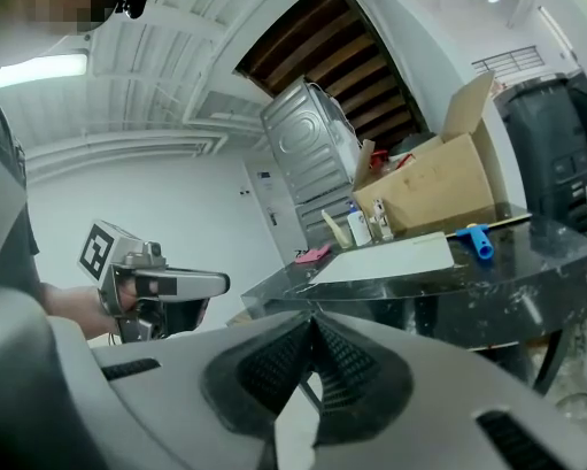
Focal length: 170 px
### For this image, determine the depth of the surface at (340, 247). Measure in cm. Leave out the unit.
84.0

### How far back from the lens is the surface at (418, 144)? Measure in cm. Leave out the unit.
108.2

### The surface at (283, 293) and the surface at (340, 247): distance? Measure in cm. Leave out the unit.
41.6

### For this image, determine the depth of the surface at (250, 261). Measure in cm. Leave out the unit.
254.5

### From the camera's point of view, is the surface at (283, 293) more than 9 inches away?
yes

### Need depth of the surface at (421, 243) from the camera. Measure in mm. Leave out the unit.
472

